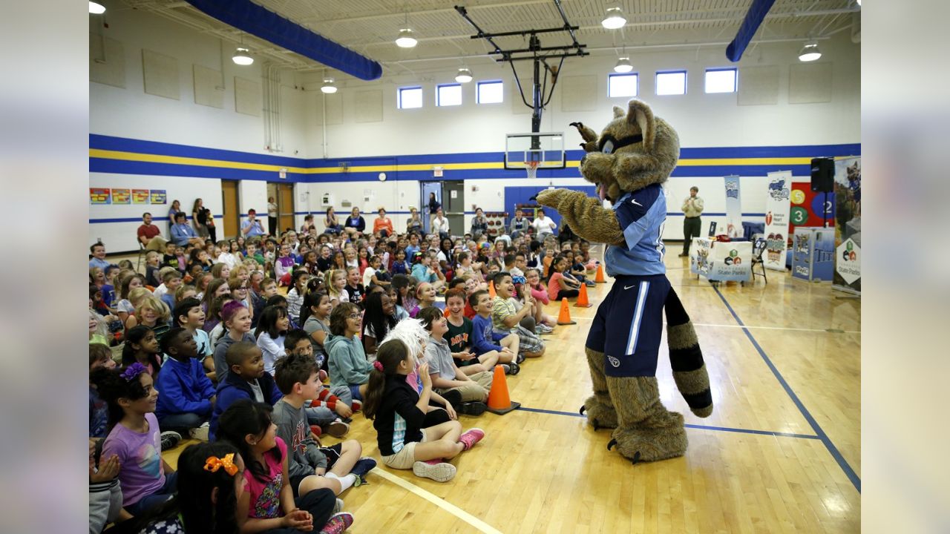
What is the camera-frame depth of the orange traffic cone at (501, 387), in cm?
442.6
